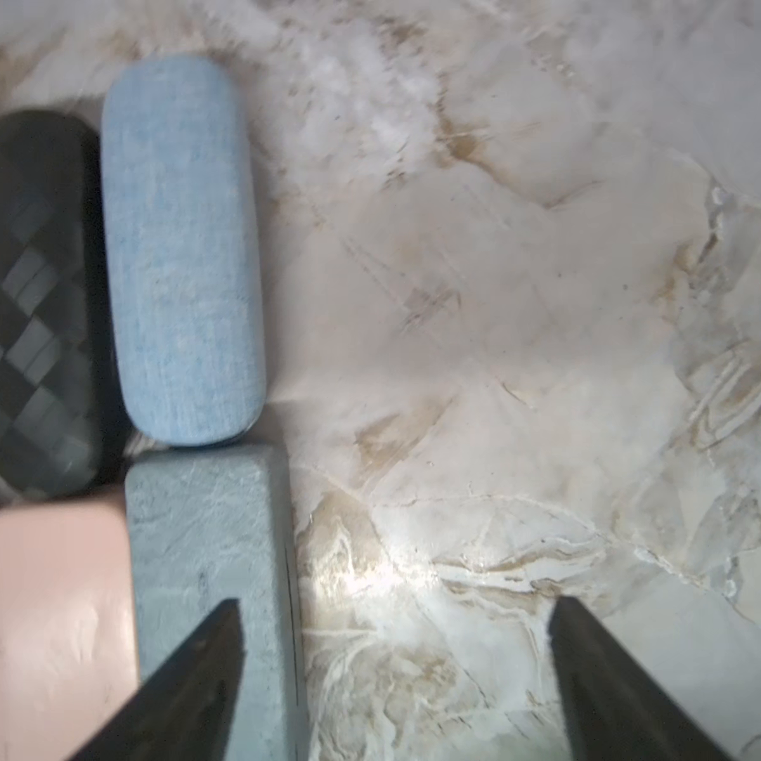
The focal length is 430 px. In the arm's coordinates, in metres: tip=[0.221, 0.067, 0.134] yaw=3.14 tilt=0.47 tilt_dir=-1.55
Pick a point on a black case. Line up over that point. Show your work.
Black case: pixel (47, 392)
Spot straight below the gripper: (405, 485)
Offset right in the image ~ -0.149 m
Offset up in the image ~ 0.045 m
Image right, in the arm's axes = (cos(yaw), sin(yaw)) = (cos(3.14), sin(3.14)) = (-1.000, 0.002)
Image up, in the arm's axes = (-sin(yaw), cos(yaw)) = (-0.002, -1.000)
Move = offset right * image right + offset up * image up = -0.149 * (-1.000, 0.002) + 0.045 * (-0.002, -1.000) = (0.149, -0.045) m
Target = tip + move = (0.221, 0.067) + (0.149, -0.045) = (0.370, 0.022) m
Length of the move = sqrt(0.149**2 + (-0.045)**2) = 0.156 m
Lined up before the move (within 0.02 m)? 0.156 >= 0.02, so no
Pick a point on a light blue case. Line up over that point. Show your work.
Light blue case: pixel (174, 141)
Spot straight below the gripper: (405, 485)
Offset right in the image ~ -0.097 m
Offset up in the image ~ 0.143 m
Image right, in the arm's axes = (cos(yaw), sin(yaw)) = (cos(3.14), sin(3.14)) = (-1.000, 0.002)
Image up, in the arm's axes = (-sin(yaw), cos(yaw)) = (-0.002, -1.000)
Move = offset right * image right + offset up * image up = -0.097 * (-1.000, 0.002) + 0.143 * (-0.002, -1.000) = (0.097, -0.143) m
Target = tip + move = (0.221, 0.067) + (0.097, -0.143) = (0.318, -0.076) m
Length of the move = sqrt(0.097**2 + (-0.143)**2) = 0.173 m
Lined up before the move (within 0.02 m)? 0.173 >= 0.02, so no
